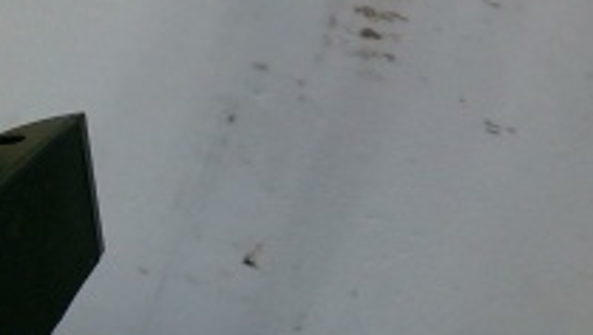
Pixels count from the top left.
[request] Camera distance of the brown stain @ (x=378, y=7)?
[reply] 31.7 cm
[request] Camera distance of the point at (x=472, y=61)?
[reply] 30.9 cm
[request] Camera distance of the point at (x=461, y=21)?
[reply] 31.0 cm
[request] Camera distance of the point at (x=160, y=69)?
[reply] 33.4 cm
